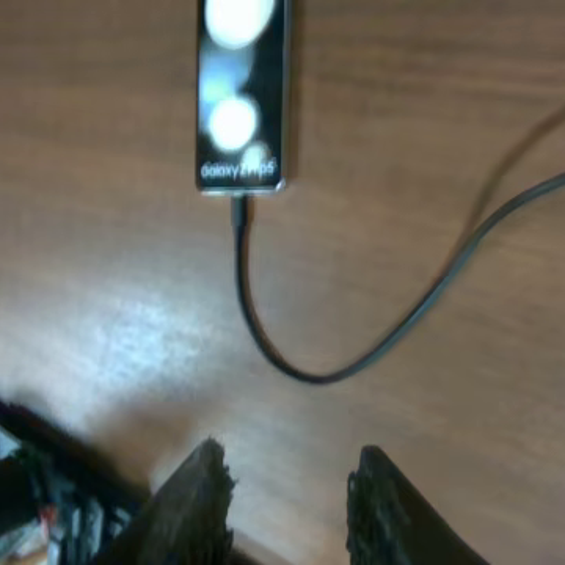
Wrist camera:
Q: In which lateral direction, left or right, does the phone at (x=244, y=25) sit relative to the gripper?
A: Left
Q: If the gripper moves 59 centimetres in the direction it points, is it still short of the phone, or not? Return a boolean.
A: False
Q: Based on the hand-eye camera, up or down to aim at the phone?
A: Up
